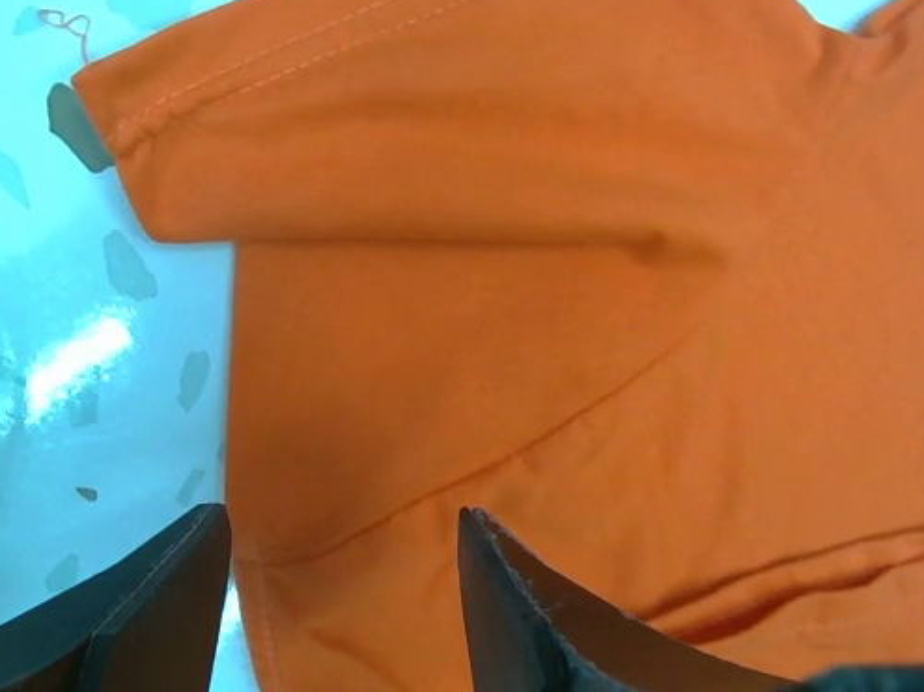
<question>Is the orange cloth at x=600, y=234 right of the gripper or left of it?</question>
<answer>right</answer>
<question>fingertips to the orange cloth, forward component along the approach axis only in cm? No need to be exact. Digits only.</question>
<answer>8</answer>
